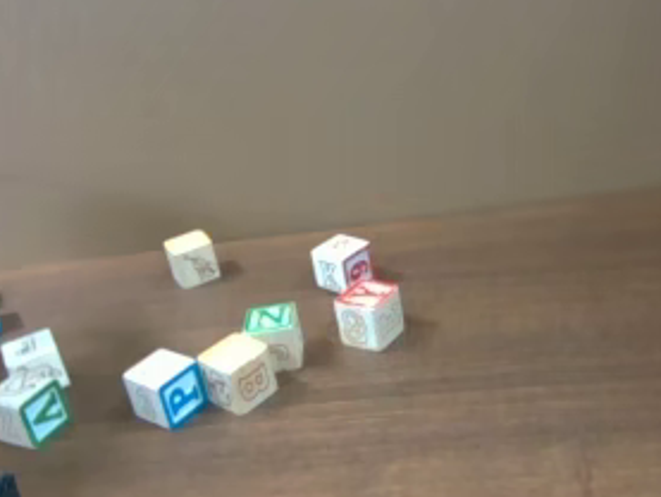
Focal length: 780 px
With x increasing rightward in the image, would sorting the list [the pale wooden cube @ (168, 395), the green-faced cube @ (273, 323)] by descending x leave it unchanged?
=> no
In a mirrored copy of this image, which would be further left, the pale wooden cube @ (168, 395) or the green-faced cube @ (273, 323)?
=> the green-faced cube
